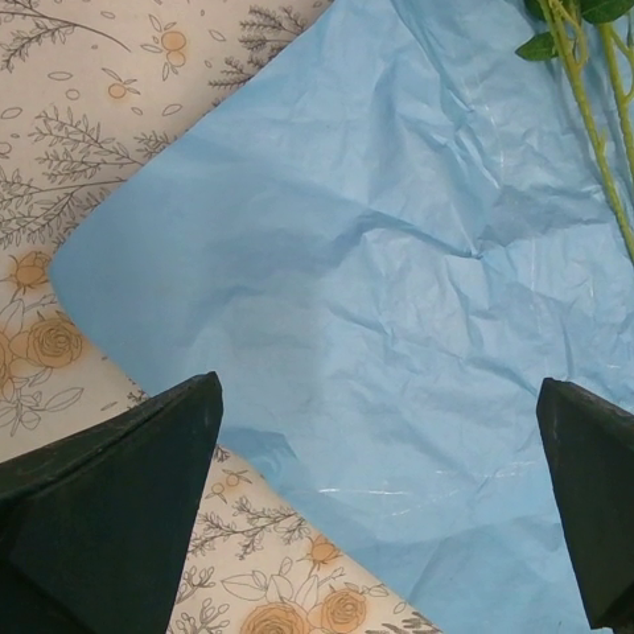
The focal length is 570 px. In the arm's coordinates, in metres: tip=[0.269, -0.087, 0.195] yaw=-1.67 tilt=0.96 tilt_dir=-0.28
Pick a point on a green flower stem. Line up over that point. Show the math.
Green flower stem: at (573, 56)
Spot straight below the gripper: (309, 375)
Offset right in the image ≈ 0.160 m
Offset up in the image ≈ 0.197 m
Image right, in the arm's axes = (cos(yaw), sin(yaw)) = (cos(-1.67), sin(-1.67)) = (-0.099, -0.995)
Image up, in the arm's axes = (-sin(yaw), cos(yaw)) = (0.995, -0.099)
Move = offset right * image right + offset up * image up = 0.160 * (-0.099, -0.995) + 0.197 * (0.995, -0.099) = (0.180, -0.179) m
New position = tip + move = (0.269, -0.087) + (0.180, -0.179) = (0.449, -0.266) m
Distance to move = sqrt(0.180^2 + (-0.179)^2) = 0.254 m
Lined up already (within 0.02 m)? 0.254 >= 0.02, so no
